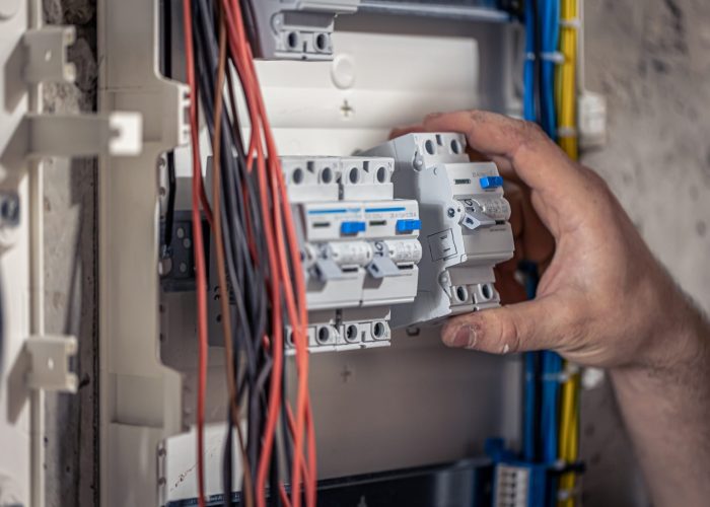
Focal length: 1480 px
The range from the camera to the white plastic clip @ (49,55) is 66.9 centimetres.
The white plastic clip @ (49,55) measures 2.5 centimetres across.
